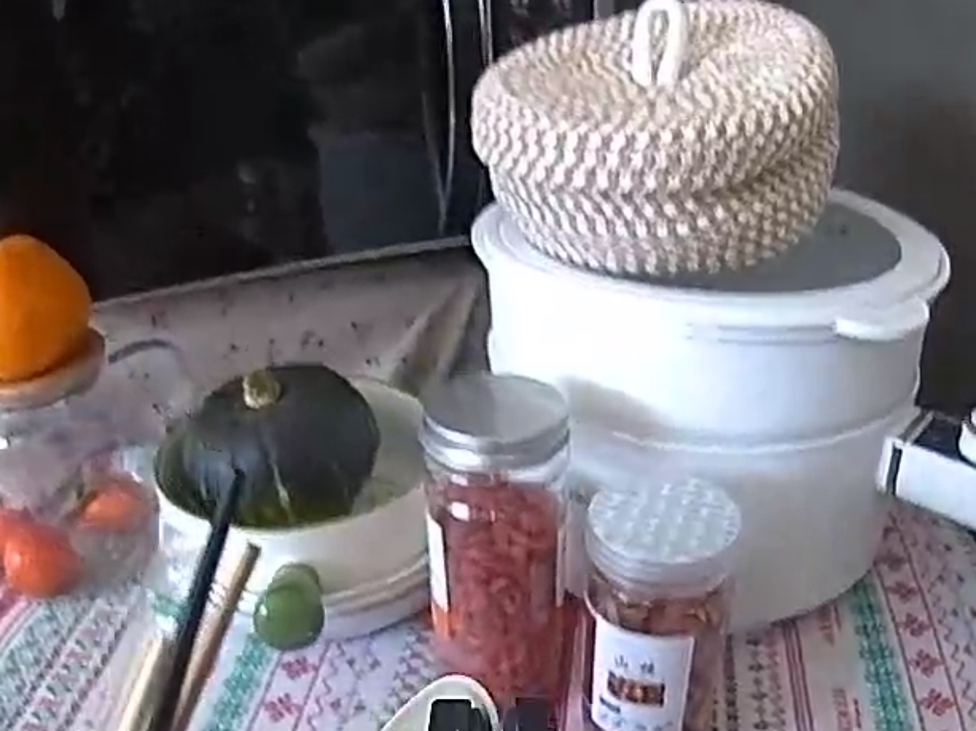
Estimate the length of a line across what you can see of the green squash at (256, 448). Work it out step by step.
True size: about 11.3 cm
Endpoints: (163, 448), (378, 448)
Size in the image = 378 - 163 = 215 px
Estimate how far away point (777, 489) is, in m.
0.419
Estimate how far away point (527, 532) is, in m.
0.390
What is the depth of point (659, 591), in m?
0.353
